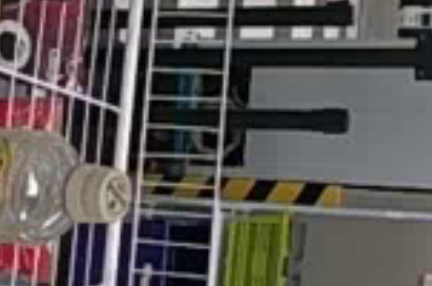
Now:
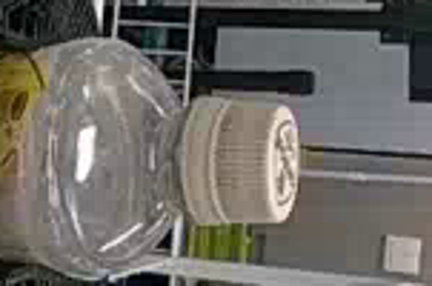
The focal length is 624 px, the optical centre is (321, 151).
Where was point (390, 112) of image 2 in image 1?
[426, 150]
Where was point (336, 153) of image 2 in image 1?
[371, 190]
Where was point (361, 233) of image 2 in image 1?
[399, 271]
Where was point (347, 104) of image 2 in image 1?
[382, 141]
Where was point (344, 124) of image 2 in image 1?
[379, 161]
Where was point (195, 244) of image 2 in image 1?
out of view
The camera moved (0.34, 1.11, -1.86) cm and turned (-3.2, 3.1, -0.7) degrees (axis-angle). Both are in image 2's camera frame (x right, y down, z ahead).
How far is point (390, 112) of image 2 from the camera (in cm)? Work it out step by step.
Same point in image 1: (426, 150)
Lens distortion: small
With the camera's turn undone = (426, 150) rotated by (3.2, -3.1, 0.7) degrees = (392, 116)
Disparity in y = 116 - 112 = 4 px, too small to triangulate
Estimated depth ≈ 220.7 cm
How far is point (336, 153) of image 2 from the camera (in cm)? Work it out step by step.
Same point in image 1: (371, 190)
Lens distortion: small
With the camera's turn undone = (371, 190) rotated by (3.2, -3.1, 0.7) degrees = (337, 155)
Disparity in y = 155 - 153 = 2 px, too small to triangulate
Estimated depth ≈ 224.7 cm
